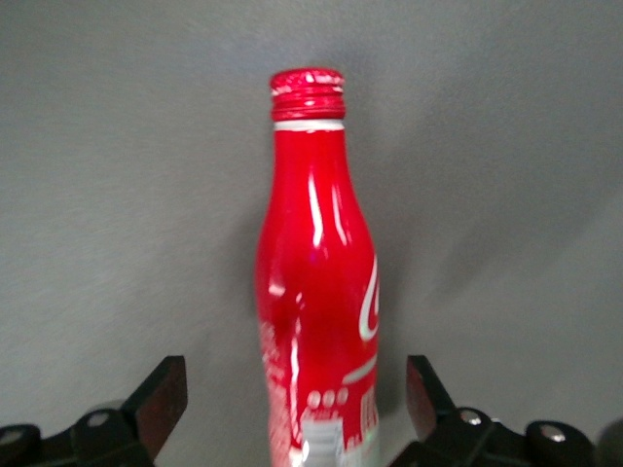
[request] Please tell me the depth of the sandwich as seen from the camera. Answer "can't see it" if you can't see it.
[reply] can't see it
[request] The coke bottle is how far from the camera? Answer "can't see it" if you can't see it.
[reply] About 12.7 cm from the camera.
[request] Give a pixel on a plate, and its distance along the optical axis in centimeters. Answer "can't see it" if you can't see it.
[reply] can't see it
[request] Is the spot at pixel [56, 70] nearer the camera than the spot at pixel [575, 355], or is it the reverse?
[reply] The spot at pixel [56, 70].
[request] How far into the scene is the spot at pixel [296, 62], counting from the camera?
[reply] Around 15.2 cm.
